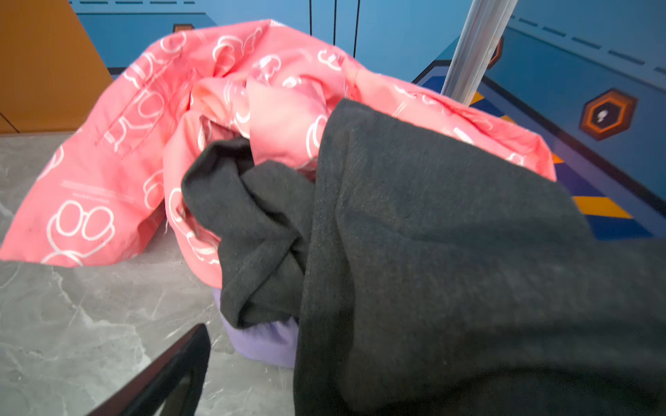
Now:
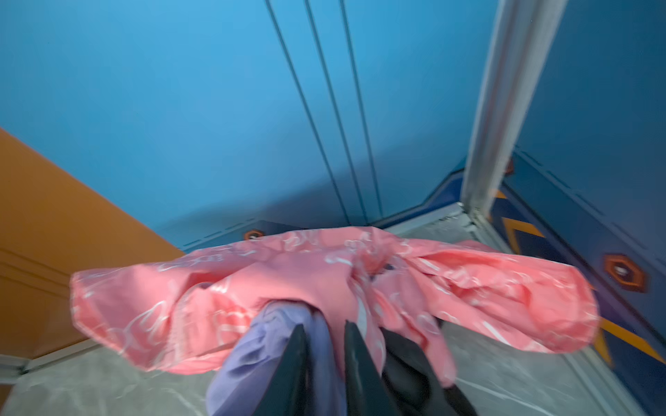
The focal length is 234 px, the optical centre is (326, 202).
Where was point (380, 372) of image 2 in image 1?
on the gripper
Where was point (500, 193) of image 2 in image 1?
[477, 96]
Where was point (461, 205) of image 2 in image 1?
hidden
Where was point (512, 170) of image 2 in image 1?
[498, 56]
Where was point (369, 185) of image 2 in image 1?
[348, 27]
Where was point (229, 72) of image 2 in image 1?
out of view
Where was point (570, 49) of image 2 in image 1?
out of view
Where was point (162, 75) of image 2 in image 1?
out of view
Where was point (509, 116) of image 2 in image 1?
out of view
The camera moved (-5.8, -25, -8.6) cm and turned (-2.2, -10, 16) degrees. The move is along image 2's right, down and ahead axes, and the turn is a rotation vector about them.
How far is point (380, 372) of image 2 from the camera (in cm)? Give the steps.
In image 1: it moves with the camera, so can't triangulate
Estimated depth ≈ 6.7 cm
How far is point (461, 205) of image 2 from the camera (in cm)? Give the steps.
In image 1: hidden, so can't triangulate
Estimated depth ≈ 51.3 cm
